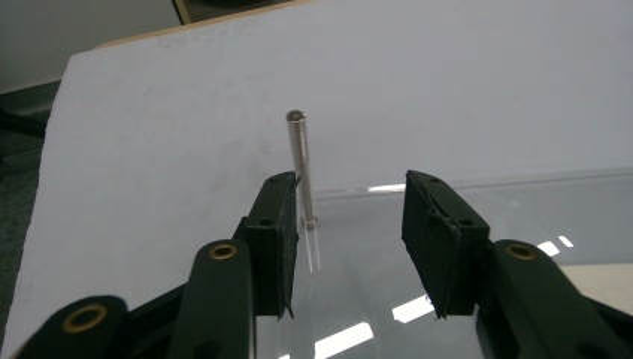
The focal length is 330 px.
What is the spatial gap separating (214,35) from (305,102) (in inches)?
4.90

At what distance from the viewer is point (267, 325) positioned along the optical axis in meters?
0.136

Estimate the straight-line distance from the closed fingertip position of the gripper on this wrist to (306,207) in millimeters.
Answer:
44

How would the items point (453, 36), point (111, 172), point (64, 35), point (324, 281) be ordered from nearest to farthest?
1. point (324, 281)
2. point (111, 172)
3. point (453, 36)
4. point (64, 35)

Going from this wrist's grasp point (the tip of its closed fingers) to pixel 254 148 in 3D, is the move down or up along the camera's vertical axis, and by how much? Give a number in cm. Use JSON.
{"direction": "up", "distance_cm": 2.6}

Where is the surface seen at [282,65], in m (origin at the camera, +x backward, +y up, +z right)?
(-0.247, 0.087, -0.026)

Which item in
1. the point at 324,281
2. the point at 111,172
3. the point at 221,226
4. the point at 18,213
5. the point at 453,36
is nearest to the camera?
the point at 324,281

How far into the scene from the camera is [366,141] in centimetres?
19.5

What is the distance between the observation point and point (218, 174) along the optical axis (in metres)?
0.187

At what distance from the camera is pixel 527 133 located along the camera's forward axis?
191 millimetres

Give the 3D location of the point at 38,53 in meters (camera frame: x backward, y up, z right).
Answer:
(-1.063, 0.418, -0.921)

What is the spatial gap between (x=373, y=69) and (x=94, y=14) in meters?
1.212

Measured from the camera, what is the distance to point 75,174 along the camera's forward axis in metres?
0.194

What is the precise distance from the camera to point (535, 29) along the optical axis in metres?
0.257

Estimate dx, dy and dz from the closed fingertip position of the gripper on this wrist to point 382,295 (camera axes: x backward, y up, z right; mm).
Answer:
(-27, -43, 19)

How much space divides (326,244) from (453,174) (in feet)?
0.264

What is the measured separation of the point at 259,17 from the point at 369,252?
0.796ft

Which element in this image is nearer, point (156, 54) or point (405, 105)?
point (405, 105)

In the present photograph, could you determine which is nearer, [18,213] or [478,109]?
[478,109]

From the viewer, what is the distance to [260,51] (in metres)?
0.260

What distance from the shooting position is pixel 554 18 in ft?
0.865

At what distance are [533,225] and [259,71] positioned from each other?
0.202 metres

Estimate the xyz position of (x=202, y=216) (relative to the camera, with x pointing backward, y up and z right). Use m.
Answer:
(-0.171, -0.019, -0.060)

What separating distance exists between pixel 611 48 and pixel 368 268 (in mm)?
250

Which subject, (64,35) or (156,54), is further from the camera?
(64,35)

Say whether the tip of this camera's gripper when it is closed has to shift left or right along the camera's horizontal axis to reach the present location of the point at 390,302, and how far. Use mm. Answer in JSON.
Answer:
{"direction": "right", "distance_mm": 22}

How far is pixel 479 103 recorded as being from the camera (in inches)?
8.22
